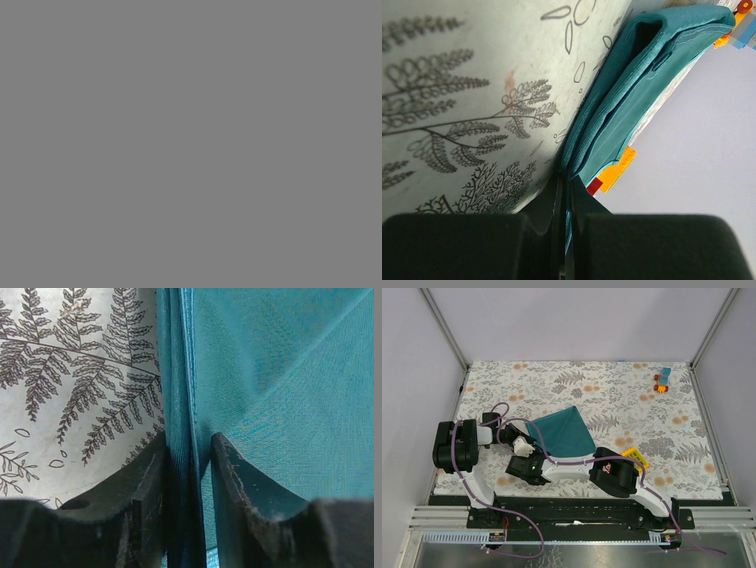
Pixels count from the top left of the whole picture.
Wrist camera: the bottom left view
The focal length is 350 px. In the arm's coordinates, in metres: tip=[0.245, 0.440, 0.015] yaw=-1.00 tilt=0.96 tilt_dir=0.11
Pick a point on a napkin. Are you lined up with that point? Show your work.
Napkin: pixel (298, 346)
Spot straight below the gripper: (190, 440)
Gap right in the picture ≈ 0.073 m
Gap up in the picture ≈ 0.043 m
Picture right, in the arm's axes = (cos(yaw), sin(yaw)) = (cos(-1.00), sin(-1.00)) = (0.540, -0.841)
Picture up, in the arm's axes = (-sin(yaw), cos(yaw)) = (0.841, 0.540)
Move = gap right × picture right + gap up × picture up = 0.073 × (0.540, -0.841) + 0.043 × (0.841, 0.540) = (0.076, -0.038) m
New position = tip + move = (0.245, 0.440) + (0.076, -0.038) = (0.321, 0.402) m
Length of the move = √(0.076² + (-0.038)²) = 0.085 m
Lined up (within 0.02 m)? 0.085 ≥ 0.02, so no
